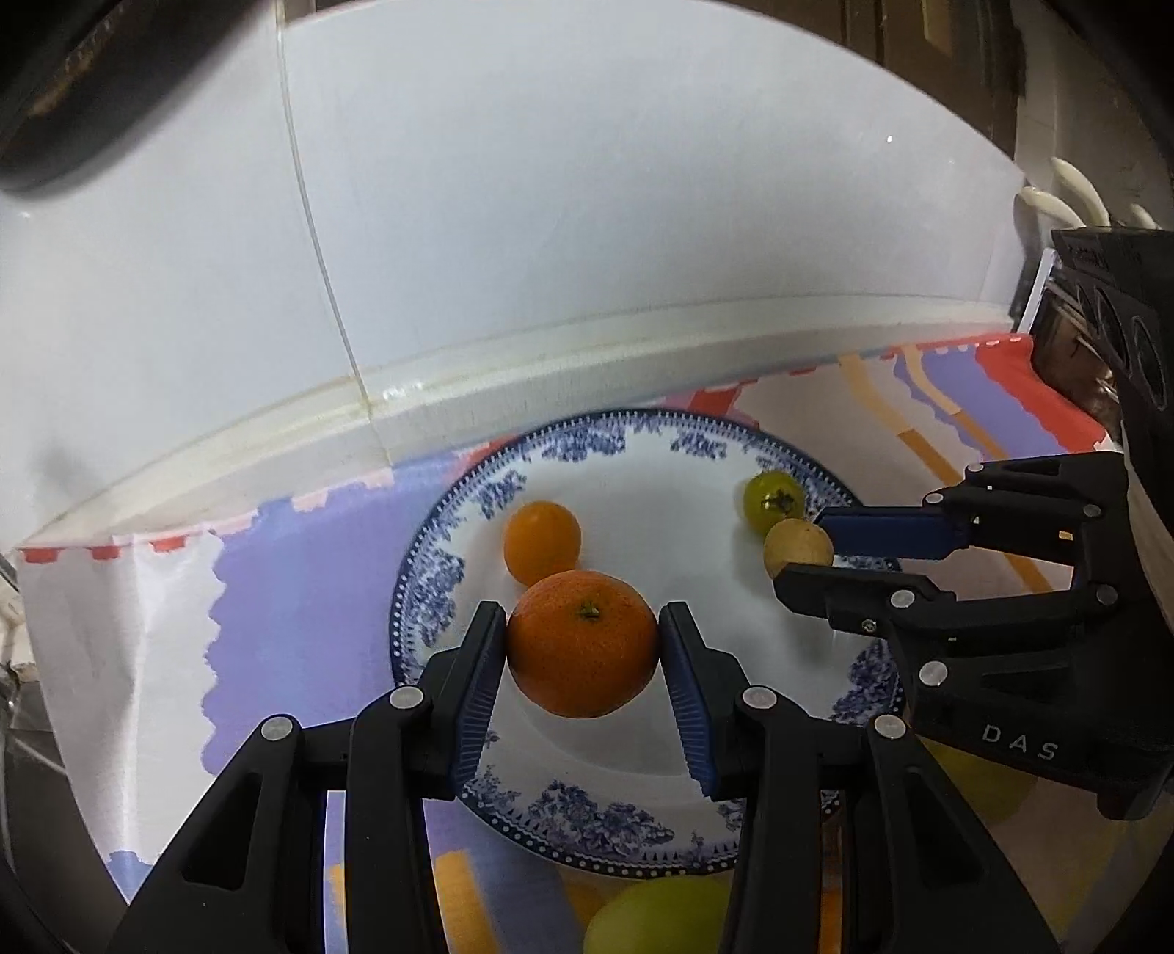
Prompt: xyz of the small orange citrus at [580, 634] relative to the camera, in centimeters, axes x right, y down, z forward.
Response: 0.0, 3.1, 10.0

